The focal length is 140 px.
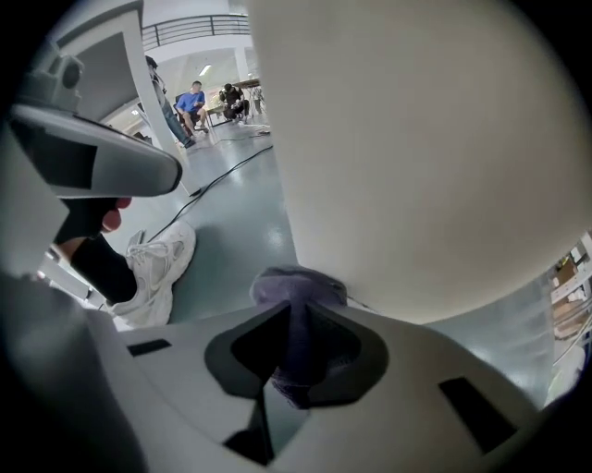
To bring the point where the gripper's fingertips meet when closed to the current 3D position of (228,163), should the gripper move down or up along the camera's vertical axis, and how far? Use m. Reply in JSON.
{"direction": "up", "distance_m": 0.426}

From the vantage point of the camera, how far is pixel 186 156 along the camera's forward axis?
41.21 inches

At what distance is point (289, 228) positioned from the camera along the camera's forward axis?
34.2 cm

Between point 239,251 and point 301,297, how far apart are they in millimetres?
242

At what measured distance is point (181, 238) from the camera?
0.918 ft

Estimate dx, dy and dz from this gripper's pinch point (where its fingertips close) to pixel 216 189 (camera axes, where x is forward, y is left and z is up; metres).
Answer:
(0.389, 0.312, 0.219)

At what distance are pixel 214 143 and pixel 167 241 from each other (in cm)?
143.8

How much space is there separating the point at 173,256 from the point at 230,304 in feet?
0.577

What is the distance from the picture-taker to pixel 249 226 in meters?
0.353

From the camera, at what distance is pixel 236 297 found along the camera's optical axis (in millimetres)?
237

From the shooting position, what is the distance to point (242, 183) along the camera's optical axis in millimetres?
506

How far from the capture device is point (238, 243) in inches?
12.59

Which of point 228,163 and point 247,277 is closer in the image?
point 247,277

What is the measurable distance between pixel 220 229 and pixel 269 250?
0.541 feet

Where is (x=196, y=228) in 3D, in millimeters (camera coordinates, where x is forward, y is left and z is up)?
(363, 301, 9)

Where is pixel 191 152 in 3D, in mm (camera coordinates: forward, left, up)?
(1100, 1069, 800)

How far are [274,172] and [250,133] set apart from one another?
3.626 ft

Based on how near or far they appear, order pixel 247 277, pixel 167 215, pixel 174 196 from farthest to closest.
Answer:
pixel 174 196 > pixel 167 215 > pixel 247 277

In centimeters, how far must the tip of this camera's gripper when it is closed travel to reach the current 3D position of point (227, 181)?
57.9

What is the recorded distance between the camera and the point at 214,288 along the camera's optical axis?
249mm

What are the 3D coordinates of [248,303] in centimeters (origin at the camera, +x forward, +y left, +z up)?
(23.1, 9.0, -13.2)

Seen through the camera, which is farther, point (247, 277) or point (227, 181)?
point (227, 181)

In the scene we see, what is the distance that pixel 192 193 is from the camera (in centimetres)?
47.6

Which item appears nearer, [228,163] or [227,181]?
[227,181]

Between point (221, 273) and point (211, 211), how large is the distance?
9.52 inches

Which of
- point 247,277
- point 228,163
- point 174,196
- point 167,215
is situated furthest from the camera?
point 228,163
